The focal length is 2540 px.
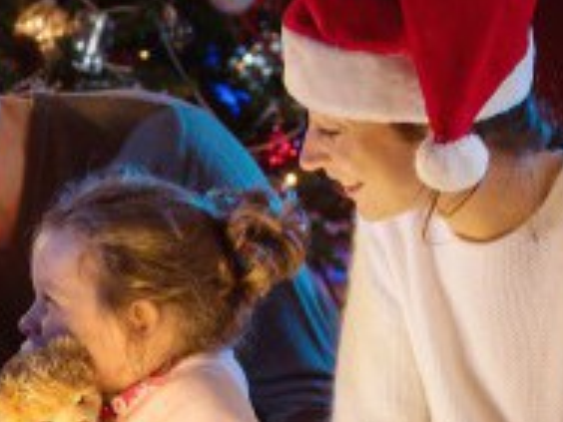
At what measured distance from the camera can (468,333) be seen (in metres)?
2.64

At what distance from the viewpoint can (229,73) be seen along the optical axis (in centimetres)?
454

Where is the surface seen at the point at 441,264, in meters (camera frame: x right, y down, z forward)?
(0.17, 0.06, 2.64)

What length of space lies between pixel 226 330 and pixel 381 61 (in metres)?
0.41

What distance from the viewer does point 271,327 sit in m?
3.15

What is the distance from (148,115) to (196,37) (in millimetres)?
1386

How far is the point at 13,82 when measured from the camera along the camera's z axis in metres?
4.30

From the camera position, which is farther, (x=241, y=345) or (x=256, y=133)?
(x=256, y=133)

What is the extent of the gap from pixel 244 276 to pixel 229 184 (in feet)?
1.40

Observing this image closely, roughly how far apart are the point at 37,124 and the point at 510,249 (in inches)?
33.6

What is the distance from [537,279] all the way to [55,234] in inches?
21.1

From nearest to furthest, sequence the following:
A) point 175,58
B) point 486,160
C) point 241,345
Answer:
1. point 486,160
2. point 241,345
3. point 175,58

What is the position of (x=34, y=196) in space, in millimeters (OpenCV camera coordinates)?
(-310, -19, 3181)

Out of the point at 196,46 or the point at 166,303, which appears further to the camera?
the point at 196,46

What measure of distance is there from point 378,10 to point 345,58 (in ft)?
0.19

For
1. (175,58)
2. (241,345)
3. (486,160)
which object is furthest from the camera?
(175,58)

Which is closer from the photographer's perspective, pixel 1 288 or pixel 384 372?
pixel 384 372

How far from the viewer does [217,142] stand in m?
3.23

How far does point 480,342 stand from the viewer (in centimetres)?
263

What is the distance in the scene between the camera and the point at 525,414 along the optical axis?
8.56 feet

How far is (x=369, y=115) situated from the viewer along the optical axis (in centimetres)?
254

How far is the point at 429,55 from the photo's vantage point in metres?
2.45

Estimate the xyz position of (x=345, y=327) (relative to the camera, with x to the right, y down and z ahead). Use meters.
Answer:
(0.07, 0.13, 2.76)
